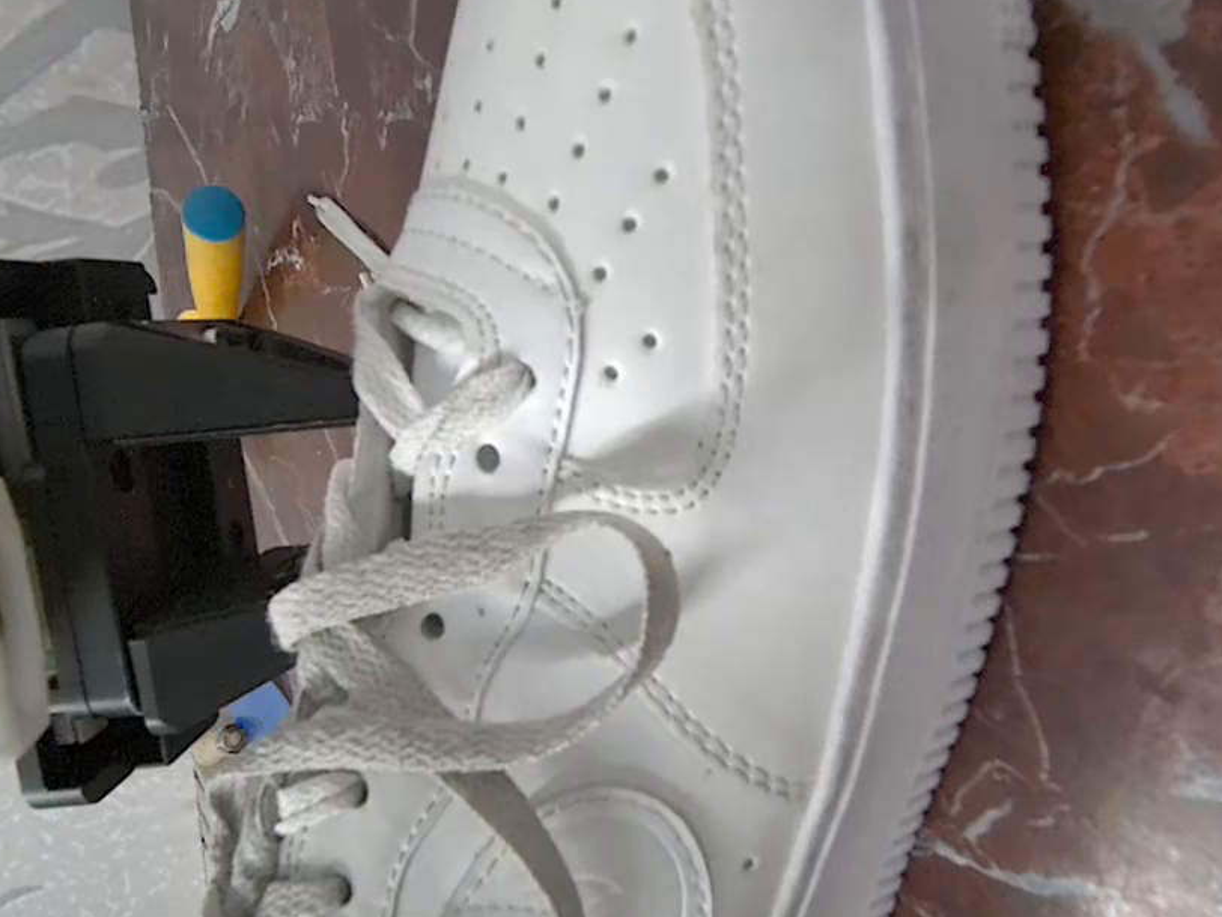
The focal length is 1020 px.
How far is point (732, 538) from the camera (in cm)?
14.2
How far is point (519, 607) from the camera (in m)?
0.152
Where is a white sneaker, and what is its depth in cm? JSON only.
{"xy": [635, 622], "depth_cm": 14.7}
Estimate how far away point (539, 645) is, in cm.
15.2
